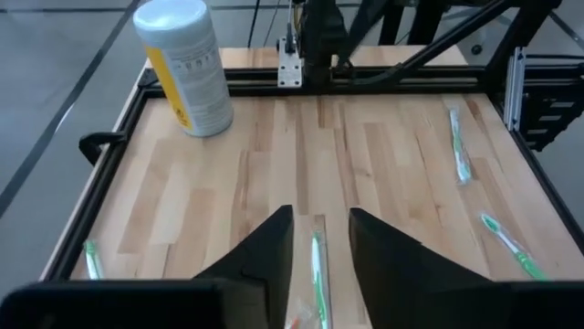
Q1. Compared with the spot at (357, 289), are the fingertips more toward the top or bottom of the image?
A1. The fingertips are nearer the top of the image than the spot at (357, 289).

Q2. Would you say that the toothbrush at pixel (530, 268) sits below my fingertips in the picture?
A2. Yes.

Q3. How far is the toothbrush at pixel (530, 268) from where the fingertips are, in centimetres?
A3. 44.4 cm in a straight line.

